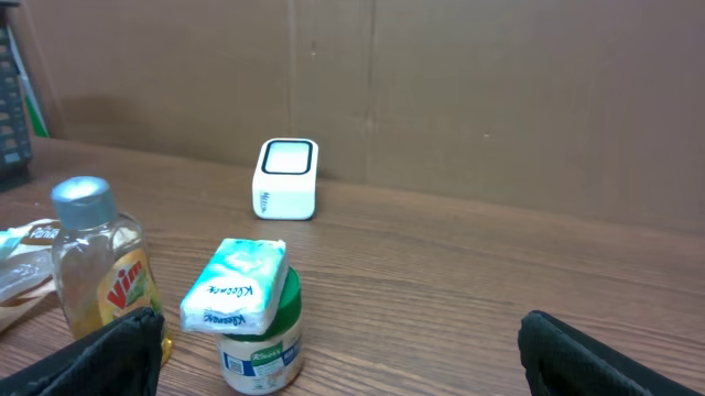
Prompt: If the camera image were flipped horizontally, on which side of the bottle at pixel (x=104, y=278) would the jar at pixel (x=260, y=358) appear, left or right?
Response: Left.

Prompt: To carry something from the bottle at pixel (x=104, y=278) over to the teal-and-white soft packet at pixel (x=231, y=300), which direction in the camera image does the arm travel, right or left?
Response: Right.

